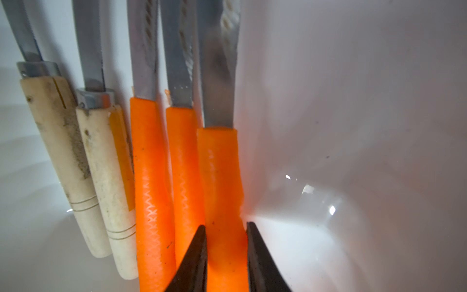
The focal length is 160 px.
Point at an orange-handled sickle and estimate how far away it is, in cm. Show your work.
Pixel: (218, 145)
Edge pixels: (204, 211), (240, 208)
Size in the image = √((240 - 204)² + (211 - 208)²) = 36 px
Actual size ≈ 1.7 cm
Depth = focal length · actual size / size in the image = 160 · 1.7 / 36 = 7.6 cm
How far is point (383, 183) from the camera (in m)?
0.07
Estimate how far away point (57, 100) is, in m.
0.10
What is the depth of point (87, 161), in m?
0.11
